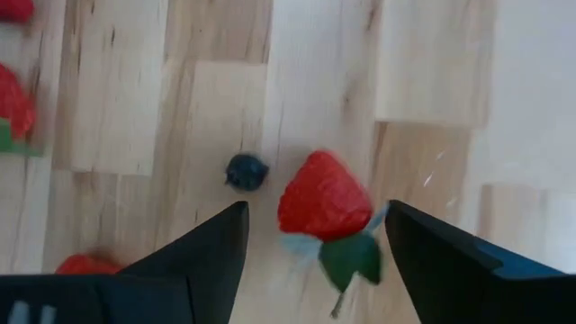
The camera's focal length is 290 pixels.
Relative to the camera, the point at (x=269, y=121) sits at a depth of 11.9 cm.
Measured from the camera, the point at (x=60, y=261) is 12.2 cm away.
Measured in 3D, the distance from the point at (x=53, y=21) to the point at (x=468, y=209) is 18.9 cm.
